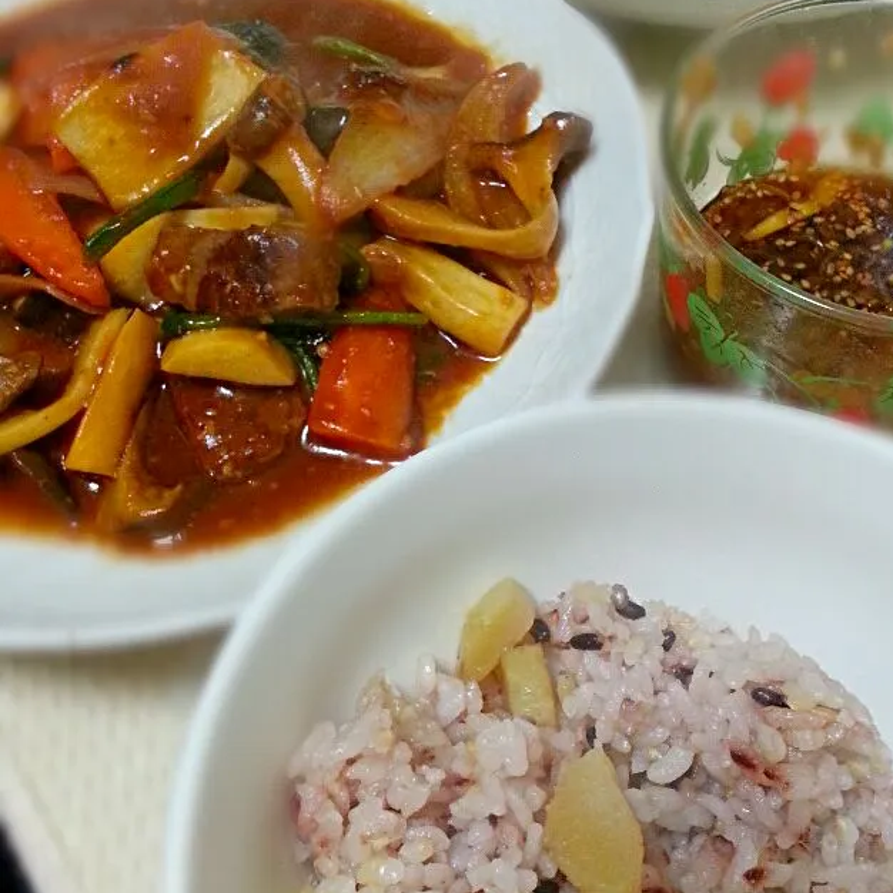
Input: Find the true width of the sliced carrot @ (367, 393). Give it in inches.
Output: 1.0 inches
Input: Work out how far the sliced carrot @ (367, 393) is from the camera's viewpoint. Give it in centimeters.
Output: 45.0 centimeters
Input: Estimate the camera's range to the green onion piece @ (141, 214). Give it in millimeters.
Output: 469 millimeters
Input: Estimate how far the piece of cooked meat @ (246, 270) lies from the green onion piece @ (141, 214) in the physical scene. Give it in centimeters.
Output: 4.4 centimeters
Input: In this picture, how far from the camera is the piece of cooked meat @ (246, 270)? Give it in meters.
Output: 0.446 meters
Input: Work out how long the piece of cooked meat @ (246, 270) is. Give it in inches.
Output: 2.0 inches
